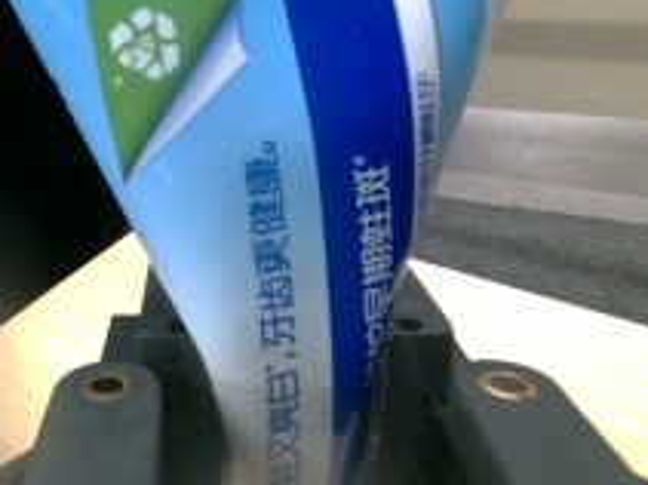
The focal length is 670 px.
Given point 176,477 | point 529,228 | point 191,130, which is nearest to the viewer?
point 191,130

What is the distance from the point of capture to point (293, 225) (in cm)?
6.5

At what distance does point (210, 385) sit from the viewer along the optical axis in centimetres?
7.6

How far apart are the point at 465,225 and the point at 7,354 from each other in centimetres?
140.3

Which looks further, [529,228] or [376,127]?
[529,228]

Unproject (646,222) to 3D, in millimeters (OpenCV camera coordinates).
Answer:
(711, -45, 1645)

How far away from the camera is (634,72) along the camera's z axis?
1.425 metres

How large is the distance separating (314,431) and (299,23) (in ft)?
0.149

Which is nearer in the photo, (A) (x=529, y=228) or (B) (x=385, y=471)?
(B) (x=385, y=471)

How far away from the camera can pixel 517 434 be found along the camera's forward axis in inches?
2.73

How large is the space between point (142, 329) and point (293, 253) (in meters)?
0.023

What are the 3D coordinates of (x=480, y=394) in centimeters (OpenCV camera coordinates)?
(1.6, 1.6, 7.6)

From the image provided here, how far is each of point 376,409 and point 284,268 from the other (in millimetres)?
25

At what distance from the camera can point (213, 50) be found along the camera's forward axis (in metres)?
0.056

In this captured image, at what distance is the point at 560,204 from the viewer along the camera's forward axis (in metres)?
1.757

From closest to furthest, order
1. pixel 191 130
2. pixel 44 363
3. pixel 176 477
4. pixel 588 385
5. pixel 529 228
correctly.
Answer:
pixel 191 130, pixel 176 477, pixel 588 385, pixel 44 363, pixel 529 228

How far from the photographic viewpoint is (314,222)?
0.213 feet

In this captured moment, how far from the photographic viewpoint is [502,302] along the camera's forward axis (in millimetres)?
493

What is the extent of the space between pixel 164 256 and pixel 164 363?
1.7cm

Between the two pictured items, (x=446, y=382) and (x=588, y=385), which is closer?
(x=446, y=382)

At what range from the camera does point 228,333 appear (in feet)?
0.228

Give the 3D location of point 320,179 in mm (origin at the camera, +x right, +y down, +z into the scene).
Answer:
(-1, -6, 63)
